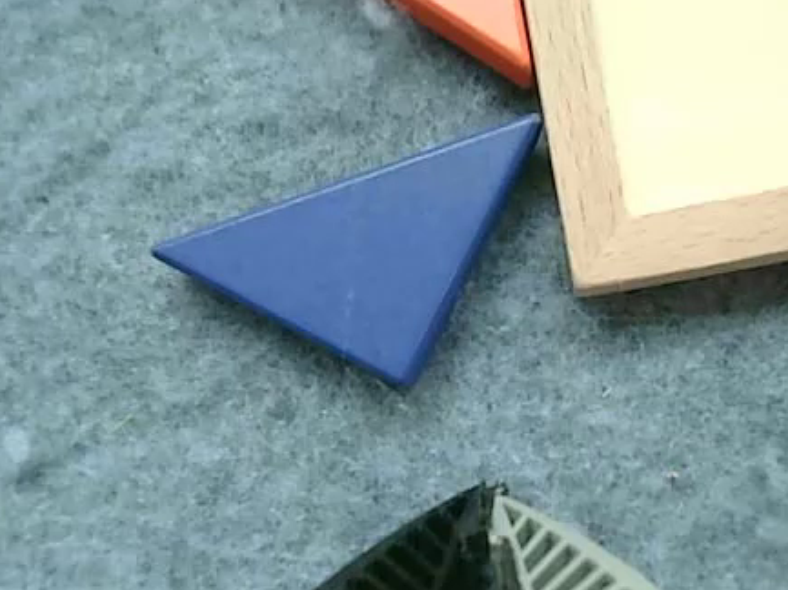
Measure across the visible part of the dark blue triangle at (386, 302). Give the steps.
Physical size ≈ 3.3 cm
Edges: (344, 181), (414, 380)
Size in pixels = √((414 - 344)² + (380 - 181)²) = 211 px
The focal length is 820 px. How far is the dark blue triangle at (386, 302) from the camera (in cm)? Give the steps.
Distance from the camera = focal length × physical size / size in pixels = 820 × 3.3 / 211 = 12.8 cm
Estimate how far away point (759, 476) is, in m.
0.130
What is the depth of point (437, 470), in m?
0.136
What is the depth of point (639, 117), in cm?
13.2
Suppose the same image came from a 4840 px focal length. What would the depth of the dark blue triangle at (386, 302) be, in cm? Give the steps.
Distance from the camera = focal length × physical size / size in pixels = 4840 × 3.3 / 211 = 75.7 cm
